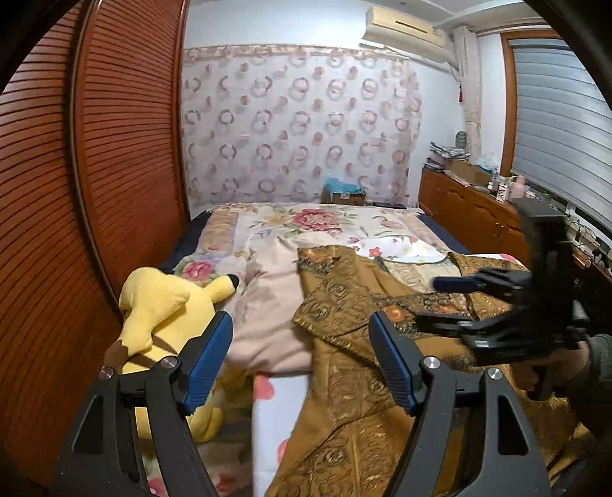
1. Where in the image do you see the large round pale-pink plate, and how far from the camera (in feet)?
No large round pale-pink plate in this image.
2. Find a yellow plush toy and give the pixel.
(165, 306)
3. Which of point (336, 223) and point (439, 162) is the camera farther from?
Point (439, 162).
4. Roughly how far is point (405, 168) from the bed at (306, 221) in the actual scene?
Approx. 4.4 ft.
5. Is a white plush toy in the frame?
Nope.
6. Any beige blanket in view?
Yep.
